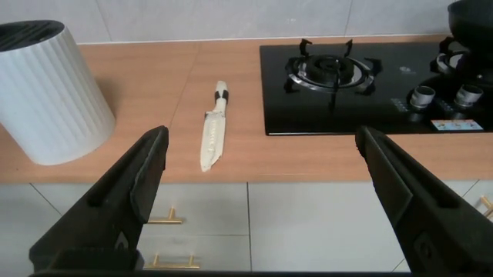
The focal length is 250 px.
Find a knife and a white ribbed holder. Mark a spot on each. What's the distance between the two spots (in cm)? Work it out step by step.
Knife: pixel (214, 124), depth ≈ 43.3 cm
White ribbed holder: pixel (57, 118), depth ≈ 39.7 cm
Gap across the image ≈ 24.5 cm
Depth gap = 43.3 − 39.7 = 3.6 cm
Total distance = √(gap across the image² + depth gap²) = √(24.5² + 3.6²) = 24.8 cm
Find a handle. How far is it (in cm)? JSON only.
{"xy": [221, 95], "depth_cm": 48.5}
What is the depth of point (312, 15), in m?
0.78
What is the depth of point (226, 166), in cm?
40.0
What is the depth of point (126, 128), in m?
0.45
